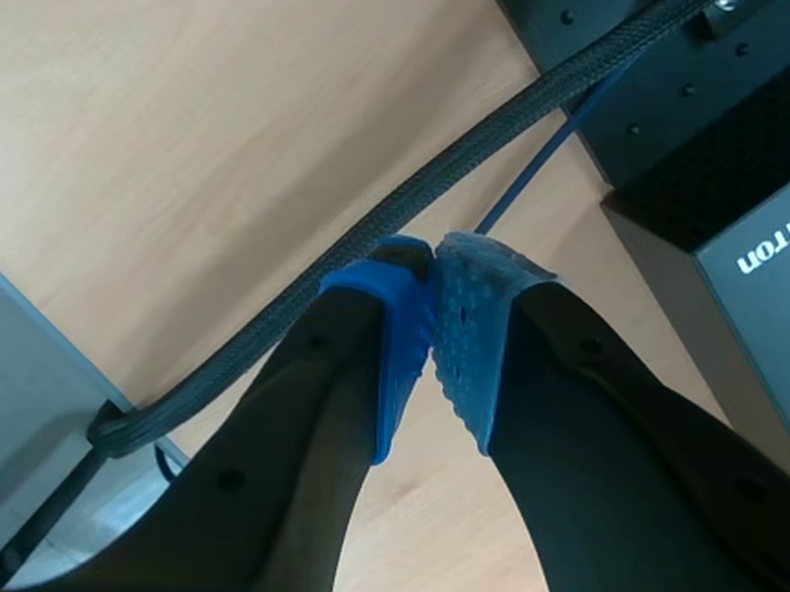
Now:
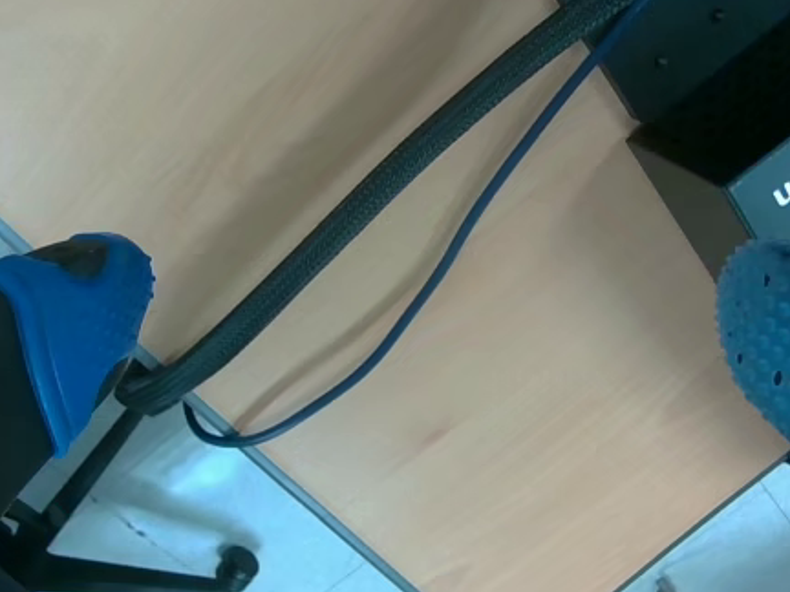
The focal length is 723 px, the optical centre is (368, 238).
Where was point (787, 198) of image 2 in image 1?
[750, 266]
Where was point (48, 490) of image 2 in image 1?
[3, 534]
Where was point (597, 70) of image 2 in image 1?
[573, 135]
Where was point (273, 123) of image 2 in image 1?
[260, 174]
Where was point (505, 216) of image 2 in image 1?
hidden
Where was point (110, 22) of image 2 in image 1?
[106, 71]
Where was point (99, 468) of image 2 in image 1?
[58, 511]
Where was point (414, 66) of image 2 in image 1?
[398, 125]
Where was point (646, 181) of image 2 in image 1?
[618, 244]
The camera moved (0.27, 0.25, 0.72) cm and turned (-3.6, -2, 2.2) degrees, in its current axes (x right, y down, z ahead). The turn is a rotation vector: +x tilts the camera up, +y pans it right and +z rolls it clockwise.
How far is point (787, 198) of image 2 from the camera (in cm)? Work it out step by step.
Match in image 1: (750, 266)
Lens distortion: small
Corrected for the turn = (750, 266) rotated by (3.6, 2, -2.2) degrees = (783, 205)
Shift in y = 205 - 198 = 7 px, too small to triangulate
Depth ≈ 25.7 cm
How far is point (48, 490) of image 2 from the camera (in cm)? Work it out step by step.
Match in image 1: (3, 534)
Lens distortion: small
Corrected for the turn = (3, 534) rotated by (3.6, 2, -2.2) degrees = (52, 491)
Shift in x = 52 - 48 = 4 px, too small to triangulate
Depth ≈ 116.2 cm
